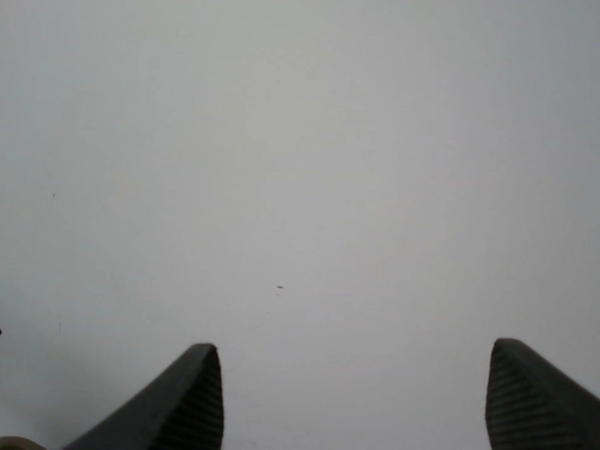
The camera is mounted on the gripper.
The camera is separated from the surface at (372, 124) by 505mm.
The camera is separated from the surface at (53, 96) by 601mm.
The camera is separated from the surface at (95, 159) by 598mm.
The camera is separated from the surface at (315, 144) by 524mm.
